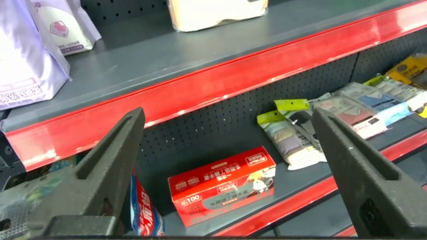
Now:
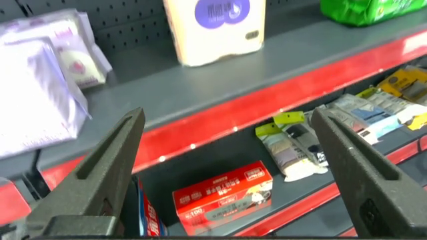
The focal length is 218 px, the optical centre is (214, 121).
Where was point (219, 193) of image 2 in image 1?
[218, 178]
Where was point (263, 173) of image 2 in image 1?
[265, 158]
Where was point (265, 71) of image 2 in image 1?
[270, 32]
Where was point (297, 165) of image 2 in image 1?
[302, 153]
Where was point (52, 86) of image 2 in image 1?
[20, 33]
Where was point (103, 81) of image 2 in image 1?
[90, 48]
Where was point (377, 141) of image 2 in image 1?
[386, 128]
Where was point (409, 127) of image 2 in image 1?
[420, 114]
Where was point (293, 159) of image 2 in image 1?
[297, 146]
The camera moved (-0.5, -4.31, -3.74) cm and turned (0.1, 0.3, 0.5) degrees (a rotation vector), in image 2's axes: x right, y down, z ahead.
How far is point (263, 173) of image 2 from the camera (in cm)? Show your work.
Match in image 1: (265, 158)
Lens distortion: small
Corrected for the turn = (265, 158) rotated by (-0.1, -0.3, -0.5) degrees = (264, 158)
Disparity in y = 158 - 173 = -15 px
Pixels from centre = 158 - 121 = 37 px
Depth = (focal length * move down - pixels from centre * move ahead) / disparity = (218 * (-4.31) - 37 * (-3.74)) / (-15) = (-939.58 - (-138.38)) / (-15) = -801.2 / (-15) = 53.4 cm
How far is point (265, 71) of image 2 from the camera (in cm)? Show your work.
Match in image 1: (270, 32)
Lens distortion: small
Corrected for the turn = (270, 32) rotated by (-0.1, -0.3, -0.5) degrees = (268, 32)
Disparity in y = 32 - 71 = -39 px
Pixels from centre = 32 - 121 = -89 px
Depth = (focal length * move down - pixels from centre * move ahead) / disparity = (218 * (-4.31) - (-89) * (-3.74)) / (-39) = (-939.58 - 332.86) / (-39) = -1272.44 / (-39) = 32.6 cm
